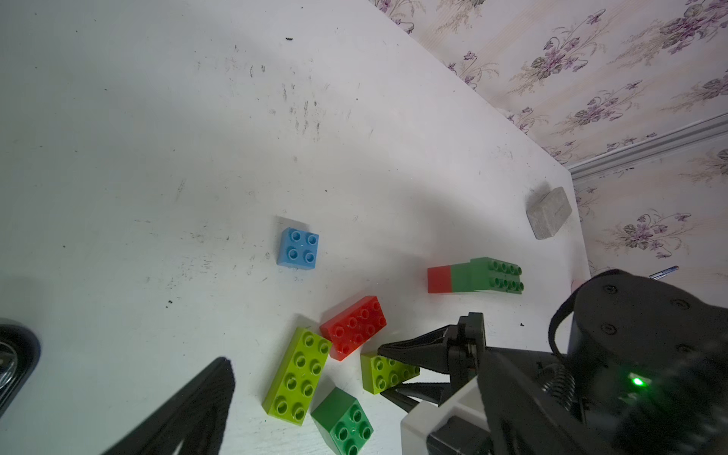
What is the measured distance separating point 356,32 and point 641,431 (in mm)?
467

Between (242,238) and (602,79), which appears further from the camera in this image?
(602,79)

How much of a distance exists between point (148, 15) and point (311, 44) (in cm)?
16.4

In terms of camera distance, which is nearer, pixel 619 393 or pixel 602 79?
pixel 619 393

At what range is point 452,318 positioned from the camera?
35.9 cm

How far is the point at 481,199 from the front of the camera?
0.466 metres

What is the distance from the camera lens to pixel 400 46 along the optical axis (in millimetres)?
430

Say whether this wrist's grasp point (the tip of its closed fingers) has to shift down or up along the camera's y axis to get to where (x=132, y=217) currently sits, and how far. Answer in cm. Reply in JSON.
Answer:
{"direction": "up", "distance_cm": 5.5}

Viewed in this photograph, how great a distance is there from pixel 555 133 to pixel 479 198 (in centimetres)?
43.3

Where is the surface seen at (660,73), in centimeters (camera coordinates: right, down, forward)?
(62.7, -29.3, 53.2)

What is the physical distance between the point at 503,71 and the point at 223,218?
596 millimetres

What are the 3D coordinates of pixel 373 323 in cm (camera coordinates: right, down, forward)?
(1.4, 9.7, 26.6)

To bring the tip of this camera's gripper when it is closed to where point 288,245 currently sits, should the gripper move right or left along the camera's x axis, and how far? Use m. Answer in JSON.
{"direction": "left", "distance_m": 0.065}

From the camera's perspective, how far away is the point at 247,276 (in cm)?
22.7

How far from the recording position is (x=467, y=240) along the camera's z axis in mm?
415

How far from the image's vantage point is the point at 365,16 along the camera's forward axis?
0.395 meters

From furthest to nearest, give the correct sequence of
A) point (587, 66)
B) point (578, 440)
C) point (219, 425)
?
point (587, 66) → point (219, 425) → point (578, 440)

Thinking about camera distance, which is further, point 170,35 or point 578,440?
point 170,35

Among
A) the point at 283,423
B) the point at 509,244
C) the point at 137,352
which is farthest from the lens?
the point at 509,244

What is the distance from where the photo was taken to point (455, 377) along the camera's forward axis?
0.727 feet

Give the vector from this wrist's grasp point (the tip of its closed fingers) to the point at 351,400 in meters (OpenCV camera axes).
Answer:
(-0.008, 0.093, 0.125)

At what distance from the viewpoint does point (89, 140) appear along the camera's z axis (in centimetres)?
18.9

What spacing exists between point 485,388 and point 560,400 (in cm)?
11.3

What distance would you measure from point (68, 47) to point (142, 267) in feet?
0.546

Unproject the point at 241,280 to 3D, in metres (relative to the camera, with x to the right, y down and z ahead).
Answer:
(-0.104, 0.046, 0.224)

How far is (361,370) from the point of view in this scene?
26.8 centimetres

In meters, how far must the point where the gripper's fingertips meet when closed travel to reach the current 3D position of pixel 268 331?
0.160
